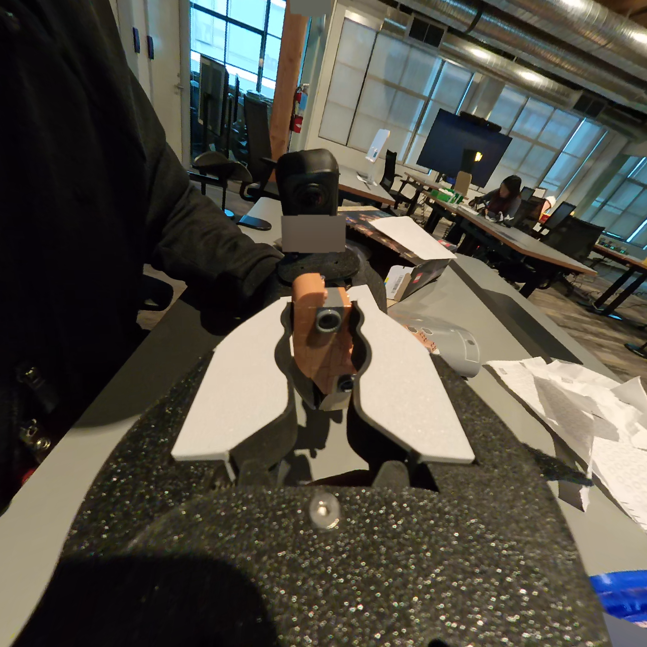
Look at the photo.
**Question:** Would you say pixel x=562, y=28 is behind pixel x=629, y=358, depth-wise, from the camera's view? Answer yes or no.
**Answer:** Yes

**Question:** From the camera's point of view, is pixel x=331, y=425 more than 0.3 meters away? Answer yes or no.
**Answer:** No

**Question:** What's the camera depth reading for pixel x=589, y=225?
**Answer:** About 2.80 meters

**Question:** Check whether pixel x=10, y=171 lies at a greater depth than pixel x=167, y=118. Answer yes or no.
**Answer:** No

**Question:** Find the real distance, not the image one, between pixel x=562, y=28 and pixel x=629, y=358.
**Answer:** About 4.14 meters

